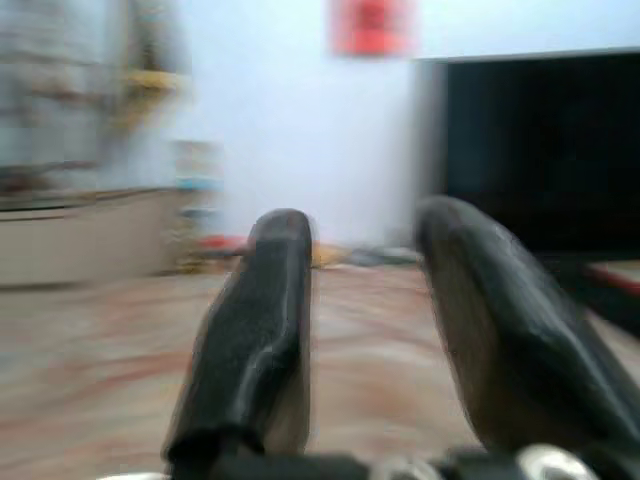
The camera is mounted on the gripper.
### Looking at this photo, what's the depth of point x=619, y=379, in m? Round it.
approx. 0.06 m

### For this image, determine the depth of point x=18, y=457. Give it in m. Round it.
approx. 0.37 m

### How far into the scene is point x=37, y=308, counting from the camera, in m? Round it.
approx. 0.91 m

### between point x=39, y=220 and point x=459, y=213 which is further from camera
point x=39, y=220

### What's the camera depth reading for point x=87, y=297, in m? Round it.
approx. 0.86 m

